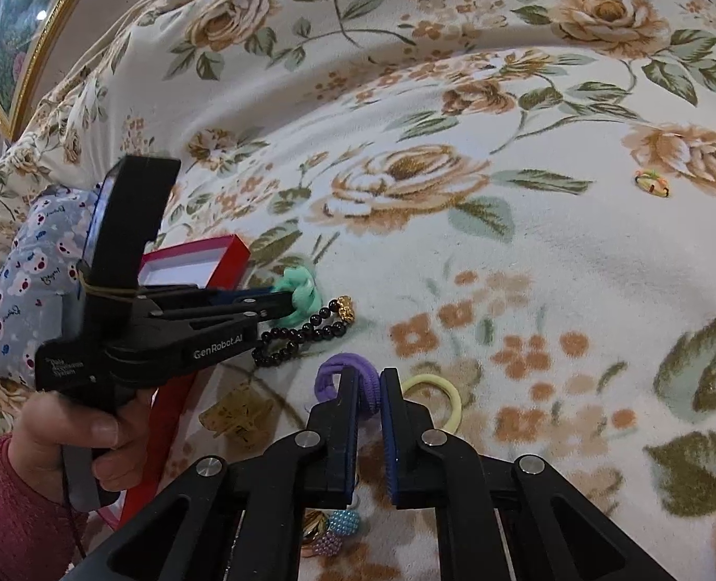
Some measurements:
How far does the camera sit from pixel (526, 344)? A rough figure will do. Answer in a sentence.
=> From the lens, pixel (526, 344) is about 14cm away.
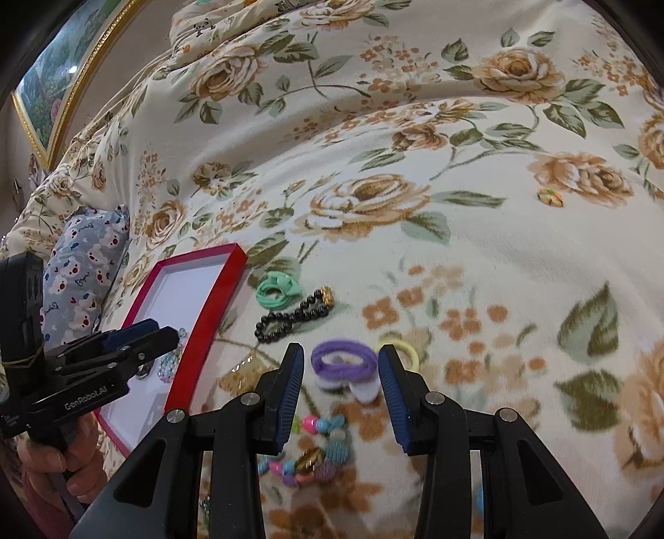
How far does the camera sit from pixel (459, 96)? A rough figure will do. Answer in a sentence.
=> From the lens, pixel (459, 96) is about 32cm away.
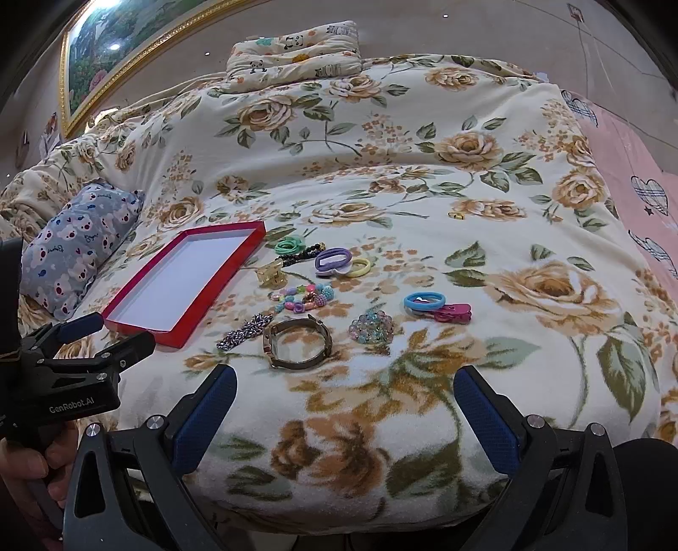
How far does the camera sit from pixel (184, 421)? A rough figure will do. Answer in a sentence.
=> From the lens, pixel (184, 421) is about 7cm away.
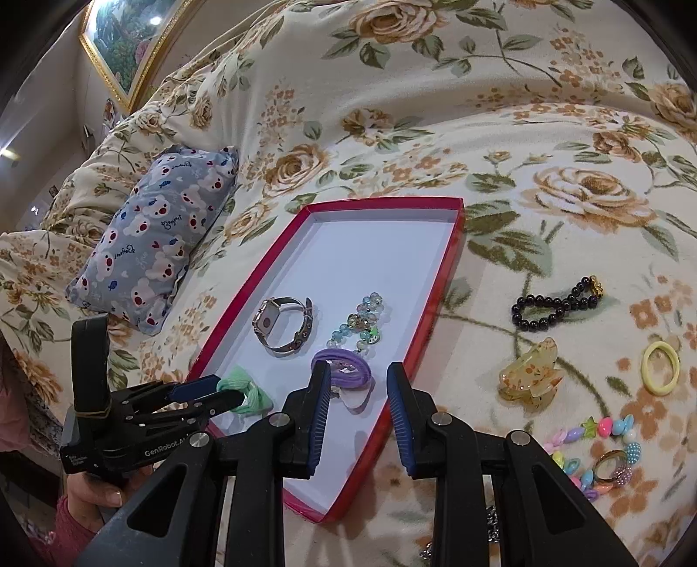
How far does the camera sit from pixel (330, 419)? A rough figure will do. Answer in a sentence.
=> From the lens, pixel (330, 419) is about 18cm away.
